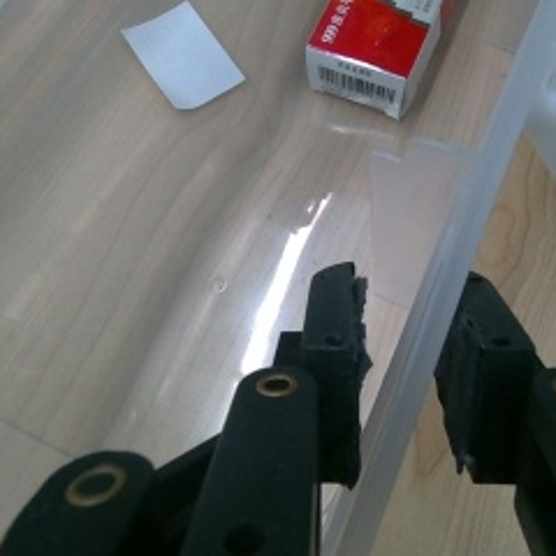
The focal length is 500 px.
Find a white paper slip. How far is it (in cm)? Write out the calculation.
Location: (191, 66)
Edge pixels: (154, 76), (212, 34)
Size in pixels = √((212 − 154)² + (76 − 34)²) = 72 px
Real size ≈ 3.2 cm
Distance = focal length × real size ÷ size in pixels = 500 × 3.2 ÷ 72 = 22.2 cm
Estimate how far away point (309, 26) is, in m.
0.219
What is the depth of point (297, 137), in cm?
20.1
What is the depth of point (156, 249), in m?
0.187
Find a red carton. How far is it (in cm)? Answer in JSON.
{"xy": [371, 47], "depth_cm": 18.7}
